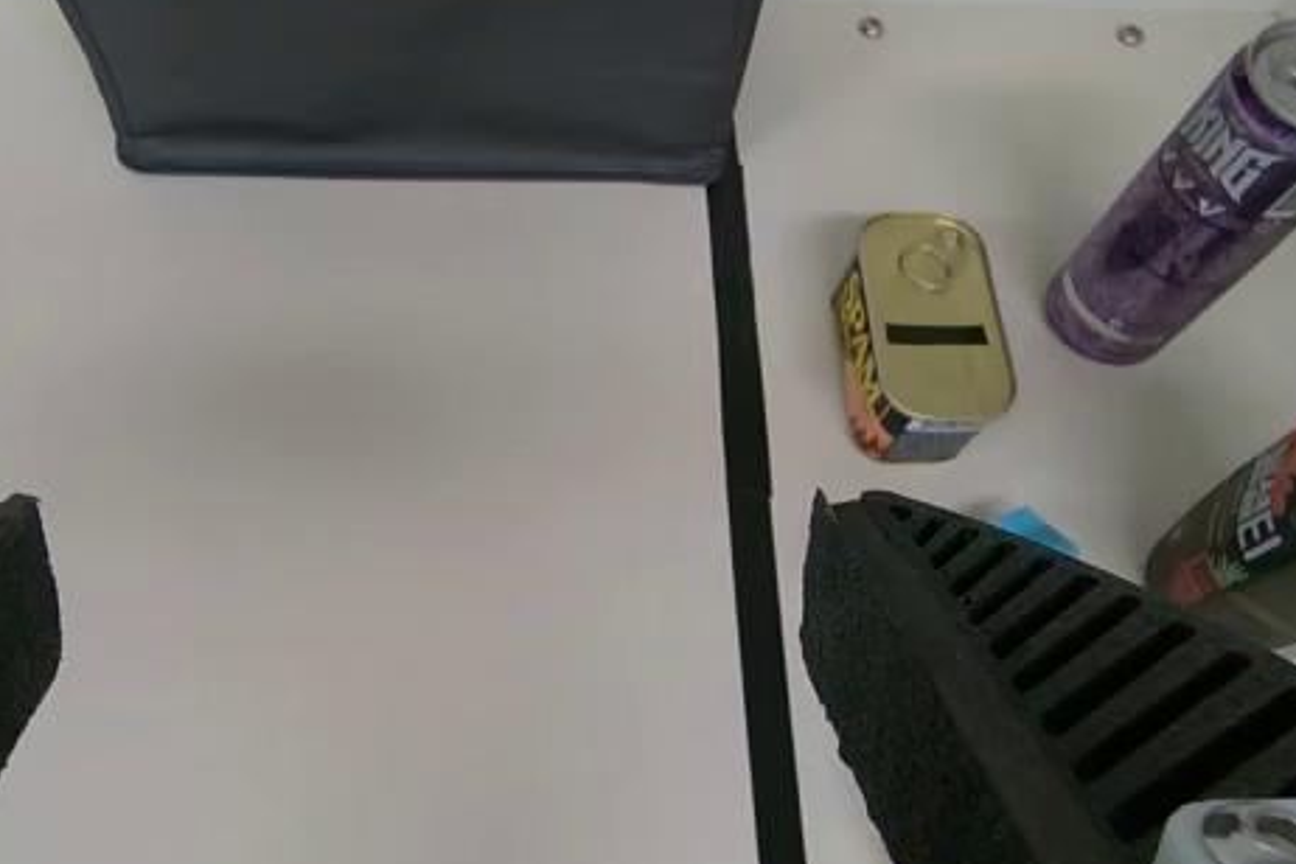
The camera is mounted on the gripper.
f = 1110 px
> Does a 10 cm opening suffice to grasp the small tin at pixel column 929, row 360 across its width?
Yes.
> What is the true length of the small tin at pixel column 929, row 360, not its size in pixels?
11 cm.
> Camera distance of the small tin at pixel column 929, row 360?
45 cm.
